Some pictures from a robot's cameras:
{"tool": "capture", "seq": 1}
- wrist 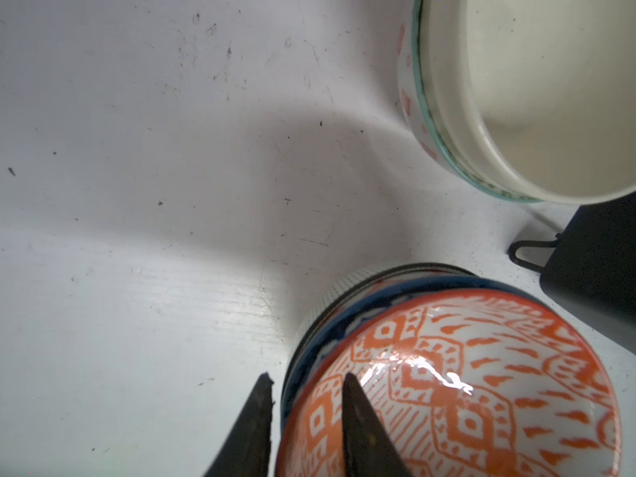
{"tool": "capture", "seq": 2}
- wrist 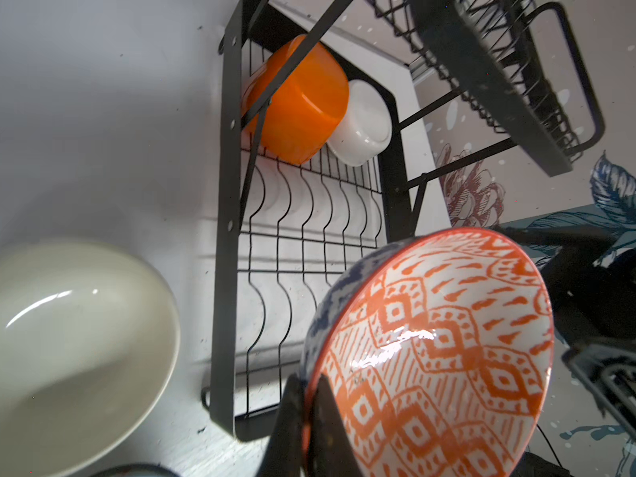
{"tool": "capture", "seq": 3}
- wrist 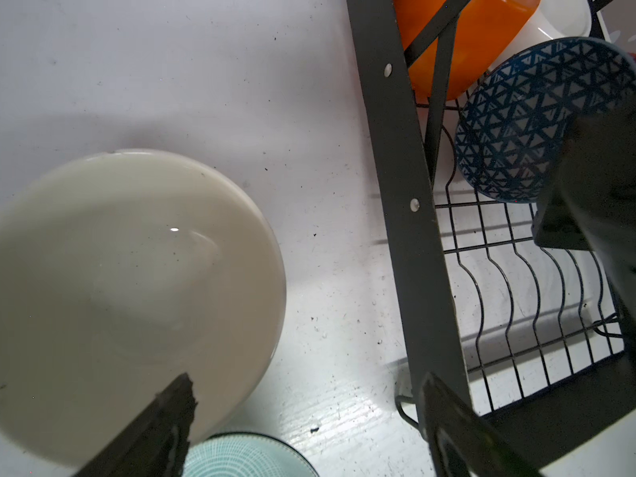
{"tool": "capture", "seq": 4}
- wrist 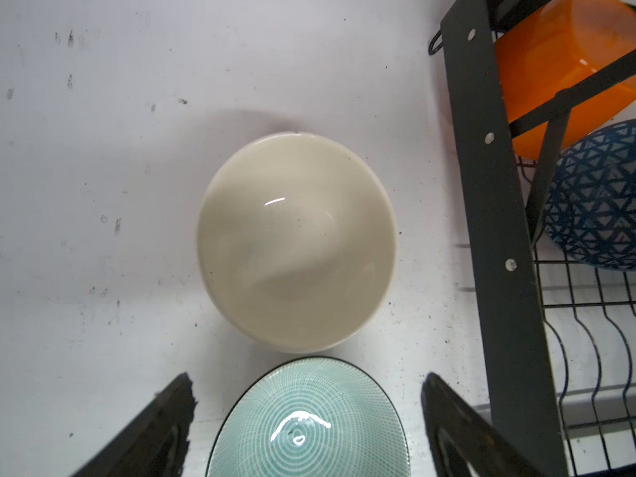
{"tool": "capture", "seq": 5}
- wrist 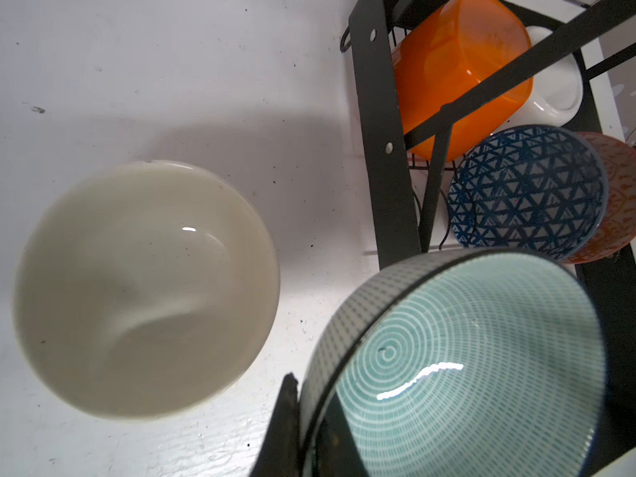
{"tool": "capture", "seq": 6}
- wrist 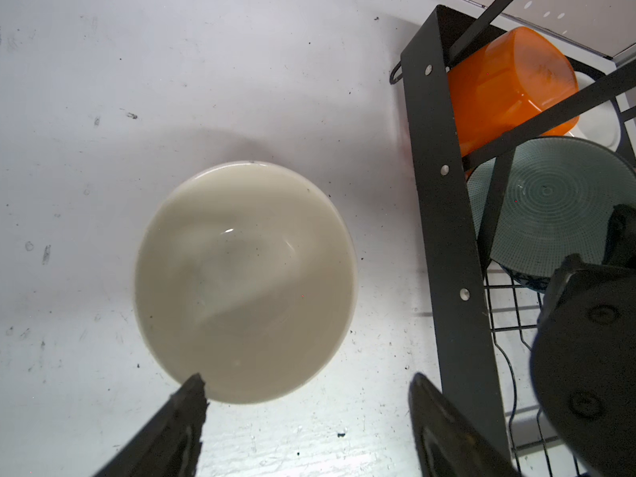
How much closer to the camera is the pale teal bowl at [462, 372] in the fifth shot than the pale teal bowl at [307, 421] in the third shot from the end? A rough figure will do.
69 mm
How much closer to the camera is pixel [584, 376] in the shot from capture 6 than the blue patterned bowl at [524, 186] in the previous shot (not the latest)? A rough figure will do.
184 mm
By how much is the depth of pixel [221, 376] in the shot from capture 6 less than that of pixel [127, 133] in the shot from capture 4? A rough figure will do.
67 mm
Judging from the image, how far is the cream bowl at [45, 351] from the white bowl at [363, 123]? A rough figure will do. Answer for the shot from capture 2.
about 372 mm
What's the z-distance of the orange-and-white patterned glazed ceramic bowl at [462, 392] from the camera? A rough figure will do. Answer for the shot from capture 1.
about 123 mm
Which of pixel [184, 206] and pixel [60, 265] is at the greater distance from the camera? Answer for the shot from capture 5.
pixel [184, 206]
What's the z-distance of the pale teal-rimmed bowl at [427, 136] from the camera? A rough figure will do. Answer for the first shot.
about 104 mm
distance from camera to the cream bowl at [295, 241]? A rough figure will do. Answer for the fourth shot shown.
about 210 mm
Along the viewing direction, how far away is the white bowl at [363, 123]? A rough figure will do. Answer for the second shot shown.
about 358 mm
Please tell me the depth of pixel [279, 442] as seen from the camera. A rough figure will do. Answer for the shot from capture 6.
about 194 mm
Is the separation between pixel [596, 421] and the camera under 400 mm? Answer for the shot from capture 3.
yes
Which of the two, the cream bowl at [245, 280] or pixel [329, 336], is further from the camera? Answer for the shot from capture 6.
the cream bowl at [245, 280]
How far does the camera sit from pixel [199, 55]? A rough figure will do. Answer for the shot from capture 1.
about 124 mm
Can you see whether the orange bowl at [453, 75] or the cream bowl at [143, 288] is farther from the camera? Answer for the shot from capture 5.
the orange bowl
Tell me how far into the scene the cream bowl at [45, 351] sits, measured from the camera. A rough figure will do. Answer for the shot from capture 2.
about 170 mm
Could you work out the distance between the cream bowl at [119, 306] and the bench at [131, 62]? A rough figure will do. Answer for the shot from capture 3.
about 161 mm
